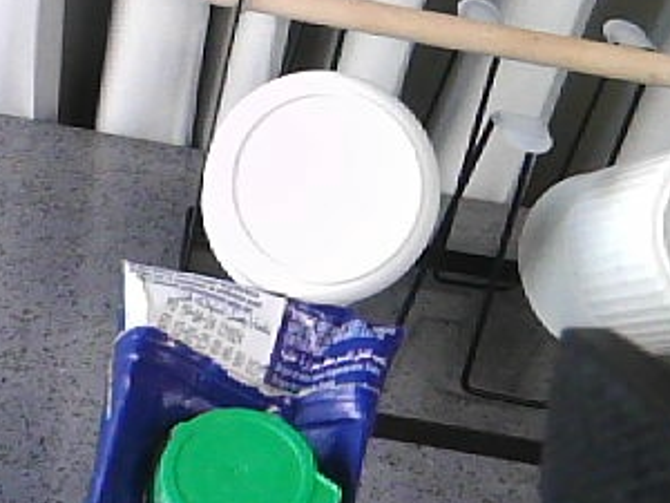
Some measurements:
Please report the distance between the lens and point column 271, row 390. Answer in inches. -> About 9.7 inches.
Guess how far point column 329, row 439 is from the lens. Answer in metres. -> Roughly 0.240 metres.
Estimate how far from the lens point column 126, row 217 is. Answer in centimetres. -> It's about 57.8 centimetres away.
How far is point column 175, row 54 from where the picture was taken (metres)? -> It's roughly 0.594 metres from the lens.
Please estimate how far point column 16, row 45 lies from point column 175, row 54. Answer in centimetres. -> About 9.1 centimetres, straight-line.
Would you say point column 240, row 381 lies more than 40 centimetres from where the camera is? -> nope
